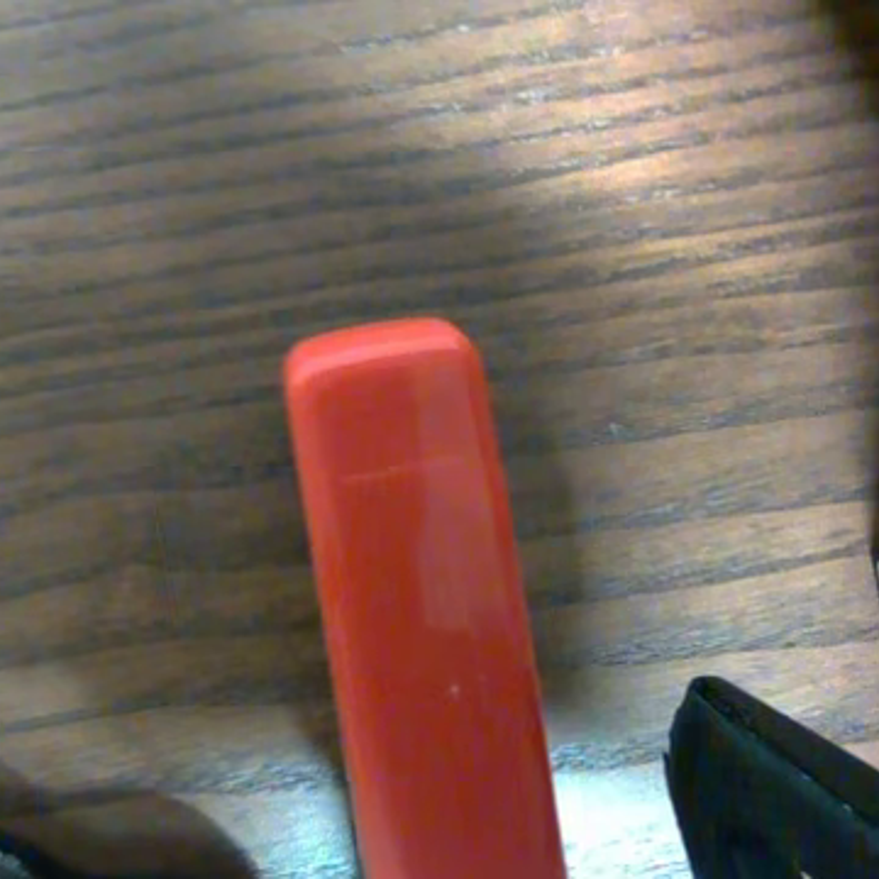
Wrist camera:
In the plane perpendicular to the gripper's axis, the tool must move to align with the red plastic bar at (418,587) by 0.4in to the right and 1.1in up.
